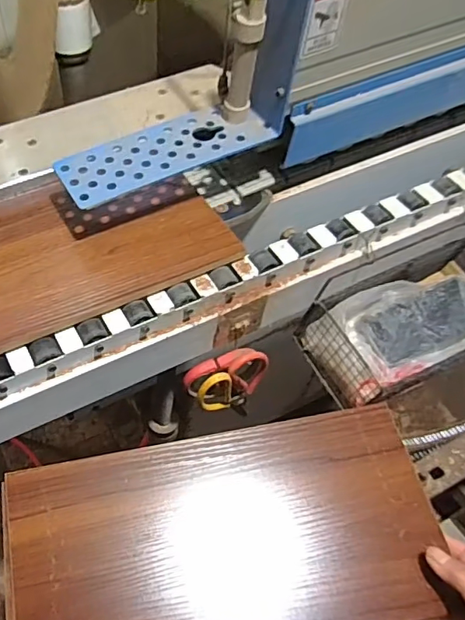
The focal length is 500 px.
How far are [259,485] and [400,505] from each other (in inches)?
5.04

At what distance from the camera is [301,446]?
1.633 ft

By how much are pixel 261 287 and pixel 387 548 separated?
0.919ft

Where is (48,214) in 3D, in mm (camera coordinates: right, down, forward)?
(-204, -103, 545)

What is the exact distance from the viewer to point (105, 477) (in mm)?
445

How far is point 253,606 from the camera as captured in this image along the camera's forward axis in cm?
41.6

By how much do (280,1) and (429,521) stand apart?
1.616ft

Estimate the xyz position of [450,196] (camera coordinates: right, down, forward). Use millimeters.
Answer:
(242, -122, 669)

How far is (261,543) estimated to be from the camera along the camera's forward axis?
17.55 inches

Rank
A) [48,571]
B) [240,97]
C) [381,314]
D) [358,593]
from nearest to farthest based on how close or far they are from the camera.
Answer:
[48,571], [358,593], [240,97], [381,314]

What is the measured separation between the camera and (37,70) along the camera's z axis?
38.92 inches

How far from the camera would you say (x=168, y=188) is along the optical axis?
594mm

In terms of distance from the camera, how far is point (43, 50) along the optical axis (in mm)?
961

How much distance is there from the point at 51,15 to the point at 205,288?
0.709m

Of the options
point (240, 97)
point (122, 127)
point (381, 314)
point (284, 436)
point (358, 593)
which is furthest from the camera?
point (381, 314)

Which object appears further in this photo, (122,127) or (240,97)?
(122,127)

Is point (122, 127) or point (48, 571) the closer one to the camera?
point (48, 571)

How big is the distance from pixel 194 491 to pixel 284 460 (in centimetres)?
9.3

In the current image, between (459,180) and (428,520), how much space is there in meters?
0.407

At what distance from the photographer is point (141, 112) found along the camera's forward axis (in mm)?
645

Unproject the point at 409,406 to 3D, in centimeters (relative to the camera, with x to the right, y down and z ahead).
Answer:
(51.3, 30.5, 160.4)

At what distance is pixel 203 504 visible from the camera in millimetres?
451

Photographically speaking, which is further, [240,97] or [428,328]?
[428,328]
